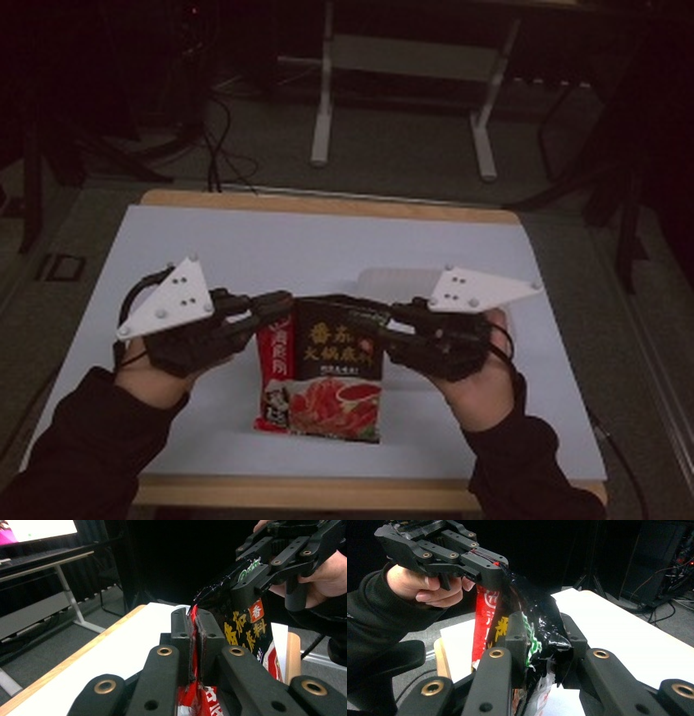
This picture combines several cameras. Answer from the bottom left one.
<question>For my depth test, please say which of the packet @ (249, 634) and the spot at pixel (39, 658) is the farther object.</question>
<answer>The spot at pixel (39, 658).</answer>
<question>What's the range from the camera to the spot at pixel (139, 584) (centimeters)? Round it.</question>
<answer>158 centimeters.</answer>
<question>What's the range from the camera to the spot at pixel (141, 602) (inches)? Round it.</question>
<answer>67 inches.</answer>
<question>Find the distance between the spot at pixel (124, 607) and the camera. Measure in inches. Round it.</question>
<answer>84 inches.</answer>
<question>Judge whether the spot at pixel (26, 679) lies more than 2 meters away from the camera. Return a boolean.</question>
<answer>False</answer>
